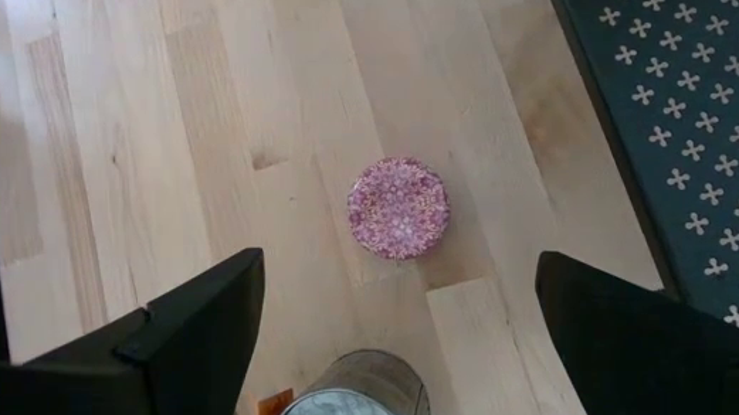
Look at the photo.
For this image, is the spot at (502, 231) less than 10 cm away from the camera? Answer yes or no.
No
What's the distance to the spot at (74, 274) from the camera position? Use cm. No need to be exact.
Approximately 35 cm
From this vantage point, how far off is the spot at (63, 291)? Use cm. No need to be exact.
Approximately 35 cm
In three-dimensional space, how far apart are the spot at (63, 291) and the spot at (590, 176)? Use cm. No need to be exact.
Approximately 39 cm
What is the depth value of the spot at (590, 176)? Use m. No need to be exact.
Approximately 0.29 m
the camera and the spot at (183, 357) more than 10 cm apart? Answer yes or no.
No
